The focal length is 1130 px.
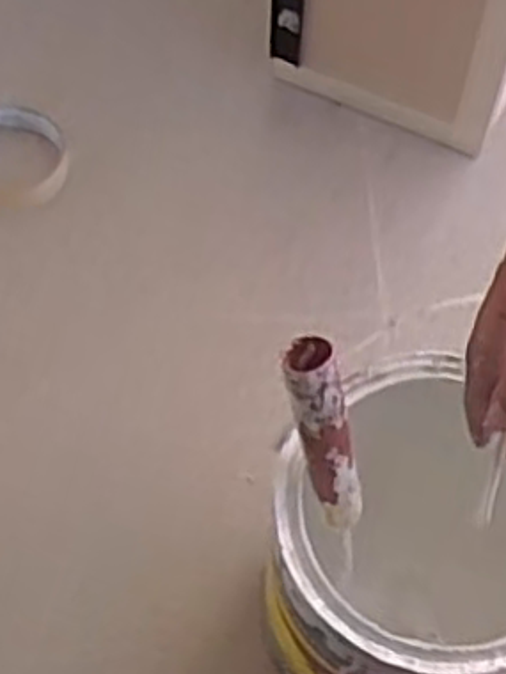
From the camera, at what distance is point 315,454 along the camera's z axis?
0.538 meters

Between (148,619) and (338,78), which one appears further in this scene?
(338,78)

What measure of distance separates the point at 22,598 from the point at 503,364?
1.251 feet

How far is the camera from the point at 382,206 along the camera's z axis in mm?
888

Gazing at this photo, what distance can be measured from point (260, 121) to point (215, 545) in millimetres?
361

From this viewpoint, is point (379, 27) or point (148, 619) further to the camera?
point (379, 27)

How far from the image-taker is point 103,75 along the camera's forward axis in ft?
2.995

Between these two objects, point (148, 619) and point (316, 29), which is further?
point (316, 29)

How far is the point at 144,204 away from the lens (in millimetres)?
873

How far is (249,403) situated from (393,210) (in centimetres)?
20.6

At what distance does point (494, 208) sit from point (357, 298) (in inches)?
5.45

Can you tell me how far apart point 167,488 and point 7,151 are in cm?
30.1

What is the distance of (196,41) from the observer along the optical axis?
947 mm

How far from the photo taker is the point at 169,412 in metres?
0.789

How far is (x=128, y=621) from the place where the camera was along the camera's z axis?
0.731m

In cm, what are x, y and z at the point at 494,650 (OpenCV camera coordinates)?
(11.1, 14.5, 51.5)

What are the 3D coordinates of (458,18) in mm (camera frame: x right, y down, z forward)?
(150, -231, 829)

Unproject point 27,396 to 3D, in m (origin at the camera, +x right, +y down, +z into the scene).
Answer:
(-0.155, 0.041, 0.782)

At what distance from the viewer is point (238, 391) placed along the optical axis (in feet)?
2.620

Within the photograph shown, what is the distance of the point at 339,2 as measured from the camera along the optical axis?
0.841m

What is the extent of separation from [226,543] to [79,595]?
4.01 inches
